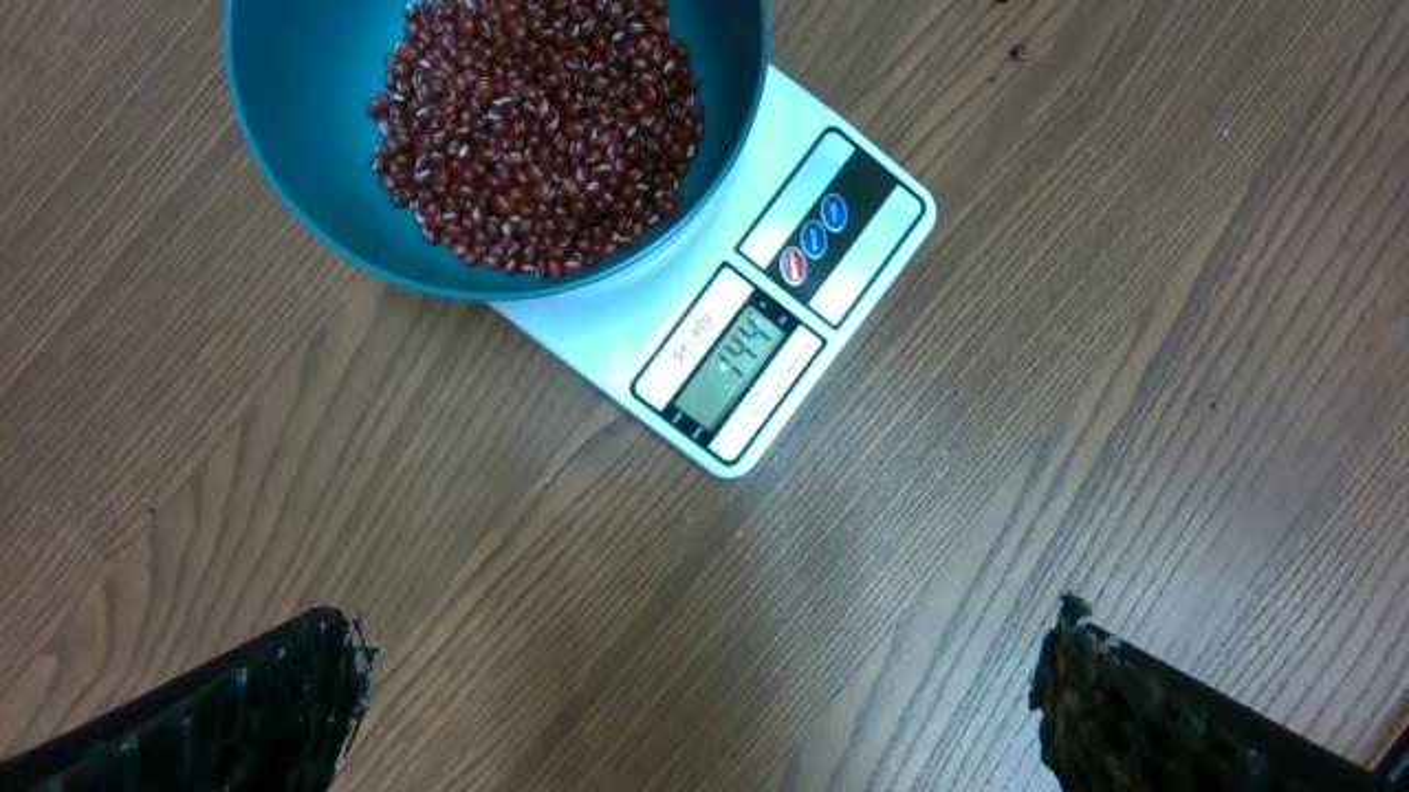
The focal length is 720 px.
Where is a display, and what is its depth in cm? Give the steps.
Position in the image: (740, 353)
Edge pixels: (692, 419), (768, 319)
Size in pixels = √((768 − 692)² + (419 − 319)²) = 126 px
Actual size ≈ 5.2 cm
Depth = focal length × actual size / size in pixels = 720 × 5.2 / 126 = 29.7 cm
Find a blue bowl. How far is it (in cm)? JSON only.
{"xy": [304, 45], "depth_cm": 24.5}
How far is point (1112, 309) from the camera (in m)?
0.320
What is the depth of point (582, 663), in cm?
31.2
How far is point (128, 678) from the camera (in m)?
0.310
